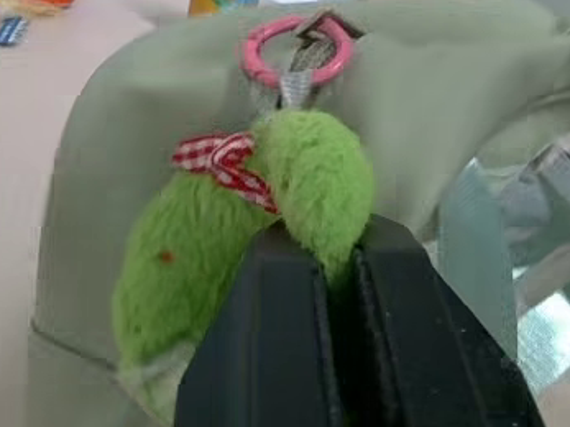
Query: So how far away from us is the green plush keychain at [234, 234] in this picture?
A: 10.4cm
B: 6.3cm
C: 3.9cm
D: 2.4cm
Result: A
Query: i need the depth for the spot at pixel [327, 288]
A: 7.6cm
B: 13.7cm
Result: A
Query: Does the spot at pixel [135, 248] appear deeper in the image than the spot at pixel [260, 27]?
A: Yes
B: No
Result: B
Query: I'd like to know which is nearer the camera: the spot at pixel [372, 179] or the spot at pixel [232, 115].
A: the spot at pixel [372, 179]
B: the spot at pixel [232, 115]
Result: A
Query: I'd like the distance from the camera to the spot at pixel [306, 56].
A: 20.6cm
B: 31.9cm
C: 13.3cm
D: 8.6cm
Result: C
Query: In this picture, how far from the camera is the spot at pixel [281, 56]?
A: 8.1cm
B: 21.8cm
C: 35.6cm
D: 13.3cm
Result: D
Query: What is the distance between the green plush keychain at [234, 234] and the spot at pixel [327, 288], measured point to point?
A: 2.0cm
B: 1.3cm
C: 3.2cm
Result: C
